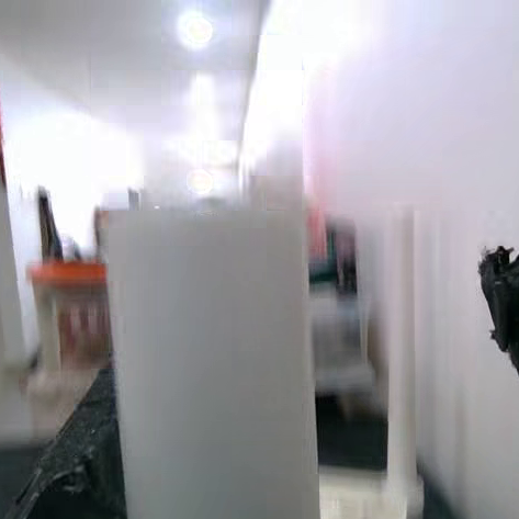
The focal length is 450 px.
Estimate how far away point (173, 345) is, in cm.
6.1
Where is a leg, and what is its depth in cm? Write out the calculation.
Pixel: (215, 363)
Endpoints: (115, 374), (311, 363)
Size in the image = √((311 − 115)² + (374 − 363)²) = 196 px
True size ≈ 2.8 cm
Depth = focal length × true size / size in the image = 450 × 2.8 / 196 = 6.4 cm
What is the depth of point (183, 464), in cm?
6.3
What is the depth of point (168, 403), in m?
0.061
